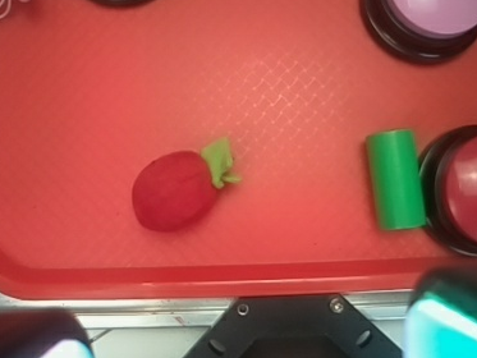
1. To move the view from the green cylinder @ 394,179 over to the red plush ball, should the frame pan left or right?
left
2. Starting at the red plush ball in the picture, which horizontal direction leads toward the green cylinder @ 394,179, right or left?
right
